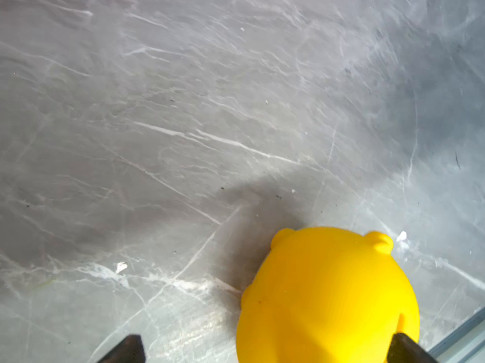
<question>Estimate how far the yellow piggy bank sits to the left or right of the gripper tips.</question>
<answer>Roughly 2.9 cm right.</answer>
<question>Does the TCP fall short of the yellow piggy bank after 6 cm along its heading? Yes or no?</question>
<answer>No</answer>
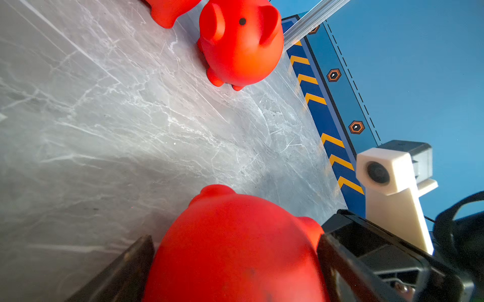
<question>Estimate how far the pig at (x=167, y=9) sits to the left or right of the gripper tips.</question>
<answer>Roughly 7.6 cm left.</answer>
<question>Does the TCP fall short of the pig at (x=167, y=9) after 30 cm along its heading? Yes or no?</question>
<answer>No</answer>
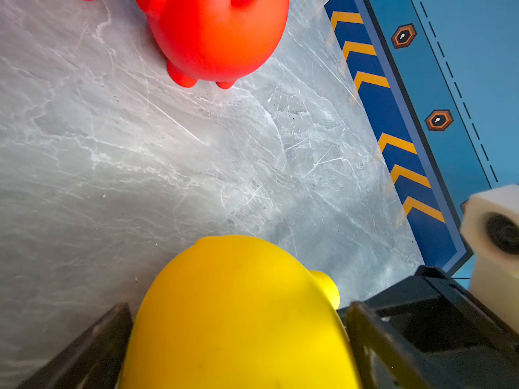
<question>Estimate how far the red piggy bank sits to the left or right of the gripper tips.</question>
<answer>Roughly 1.5 cm left.</answer>
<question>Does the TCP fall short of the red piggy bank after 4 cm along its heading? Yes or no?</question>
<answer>Yes</answer>
